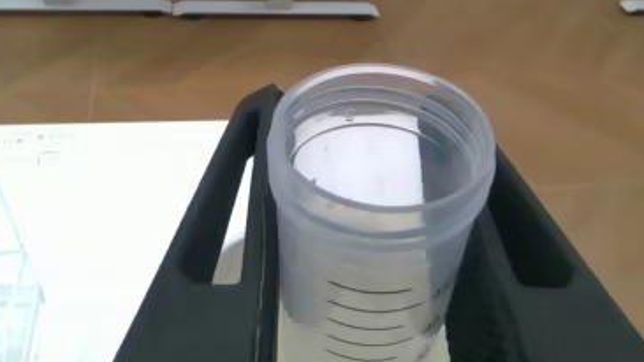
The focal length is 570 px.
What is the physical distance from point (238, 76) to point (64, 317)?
1248 mm

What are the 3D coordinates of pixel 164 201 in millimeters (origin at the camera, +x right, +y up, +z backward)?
(-72, -9, -262)

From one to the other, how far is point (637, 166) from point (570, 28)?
59.6 cm

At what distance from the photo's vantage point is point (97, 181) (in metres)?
0.265

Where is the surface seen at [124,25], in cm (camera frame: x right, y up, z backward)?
(-53.5, 42.1, -150.4)

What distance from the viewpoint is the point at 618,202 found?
1304 millimetres

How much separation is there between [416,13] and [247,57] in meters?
0.580

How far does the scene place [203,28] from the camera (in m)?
1.539

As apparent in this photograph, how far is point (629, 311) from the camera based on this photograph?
3.616 feet

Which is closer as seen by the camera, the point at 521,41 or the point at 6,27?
the point at 6,27

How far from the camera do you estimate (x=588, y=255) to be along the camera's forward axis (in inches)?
46.69

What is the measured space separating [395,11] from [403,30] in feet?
0.327

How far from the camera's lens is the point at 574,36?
1.771 meters

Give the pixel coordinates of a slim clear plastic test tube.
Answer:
(379, 231)

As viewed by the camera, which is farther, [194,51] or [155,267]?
[194,51]

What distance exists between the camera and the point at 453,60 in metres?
1.593

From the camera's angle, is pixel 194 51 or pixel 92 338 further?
pixel 194 51

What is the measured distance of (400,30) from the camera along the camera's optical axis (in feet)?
5.452
